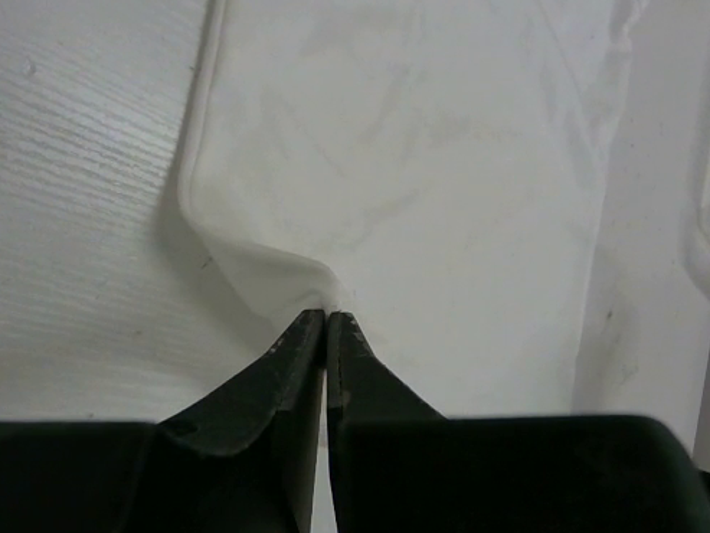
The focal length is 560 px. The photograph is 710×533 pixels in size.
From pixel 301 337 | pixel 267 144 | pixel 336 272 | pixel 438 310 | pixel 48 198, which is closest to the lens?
pixel 301 337

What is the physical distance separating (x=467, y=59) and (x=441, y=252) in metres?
0.10

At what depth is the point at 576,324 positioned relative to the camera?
0.41 metres

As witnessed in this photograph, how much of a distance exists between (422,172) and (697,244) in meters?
0.52

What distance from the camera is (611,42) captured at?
0.41m

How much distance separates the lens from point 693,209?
2.010 ft

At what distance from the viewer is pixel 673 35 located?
0.51 metres

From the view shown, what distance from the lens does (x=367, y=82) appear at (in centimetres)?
23.3

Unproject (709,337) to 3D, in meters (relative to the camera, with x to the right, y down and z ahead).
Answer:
(0.454, 0.091, 0.724)

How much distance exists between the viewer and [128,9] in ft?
0.53

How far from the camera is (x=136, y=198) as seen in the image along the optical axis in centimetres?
16.7

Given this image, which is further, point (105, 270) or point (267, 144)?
point (267, 144)

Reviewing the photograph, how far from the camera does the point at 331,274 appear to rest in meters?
0.23

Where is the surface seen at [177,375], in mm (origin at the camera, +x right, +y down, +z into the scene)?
(-58, 36, 183)

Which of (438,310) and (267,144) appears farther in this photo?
(438,310)

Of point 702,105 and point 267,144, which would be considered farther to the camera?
point 702,105

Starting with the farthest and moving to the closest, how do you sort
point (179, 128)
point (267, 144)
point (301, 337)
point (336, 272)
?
point (336, 272) → point (267, 144) → point (179, 128) → point (301, 337)

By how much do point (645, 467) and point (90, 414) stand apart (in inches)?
6.48

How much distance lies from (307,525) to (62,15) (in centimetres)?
14.3

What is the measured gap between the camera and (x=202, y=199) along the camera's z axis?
183 millimetres

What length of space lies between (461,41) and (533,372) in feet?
0.69

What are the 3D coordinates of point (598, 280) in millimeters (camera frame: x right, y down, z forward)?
(187, 10, 435)
